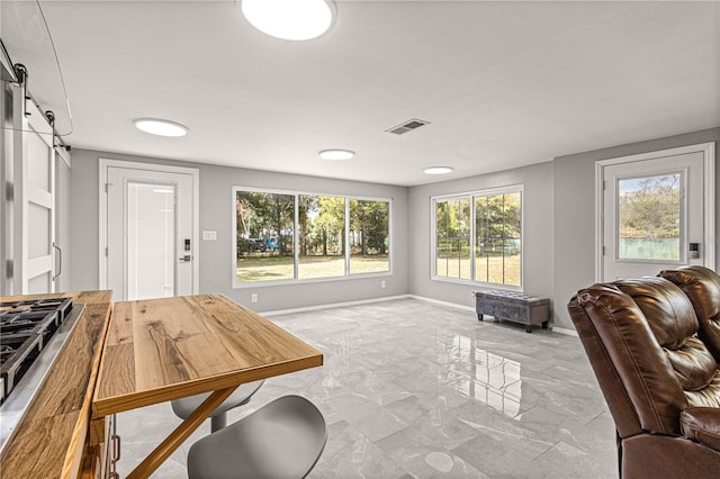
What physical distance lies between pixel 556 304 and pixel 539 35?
12.5 feet

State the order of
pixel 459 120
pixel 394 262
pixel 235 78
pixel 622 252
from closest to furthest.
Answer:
pixel 235 78 < pixel 459 120 < pixel 622 252 < pixel 394 262

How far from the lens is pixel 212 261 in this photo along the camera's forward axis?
516cm

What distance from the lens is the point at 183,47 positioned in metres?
2.01

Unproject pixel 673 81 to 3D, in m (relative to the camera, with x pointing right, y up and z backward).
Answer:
(2.17, 1.09, -2.45)

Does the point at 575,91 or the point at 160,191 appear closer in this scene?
the point at 575,91

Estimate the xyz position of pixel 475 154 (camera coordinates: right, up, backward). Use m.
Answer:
(1.47, 1.09, -4.53)

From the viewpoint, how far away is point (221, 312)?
140 cm

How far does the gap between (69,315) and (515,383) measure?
10.1 feet

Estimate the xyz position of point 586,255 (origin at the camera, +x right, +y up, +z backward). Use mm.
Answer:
(2794, -201, -4367)

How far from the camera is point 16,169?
204cm

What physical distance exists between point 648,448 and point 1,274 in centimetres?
311

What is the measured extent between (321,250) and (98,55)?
179 inches

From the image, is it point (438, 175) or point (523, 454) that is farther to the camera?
point (438, 175)

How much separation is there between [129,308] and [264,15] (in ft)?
4.72

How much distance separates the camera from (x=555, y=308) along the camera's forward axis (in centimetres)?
475

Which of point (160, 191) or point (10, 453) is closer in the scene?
point (10, 453)

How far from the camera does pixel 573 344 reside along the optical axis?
4141 mm

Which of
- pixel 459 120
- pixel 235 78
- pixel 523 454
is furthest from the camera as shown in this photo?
pixel 459 120

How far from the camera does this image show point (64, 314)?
1233 millimetres

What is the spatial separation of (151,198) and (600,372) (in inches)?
202

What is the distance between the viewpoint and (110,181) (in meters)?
4.45

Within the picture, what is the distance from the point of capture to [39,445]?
0.51m
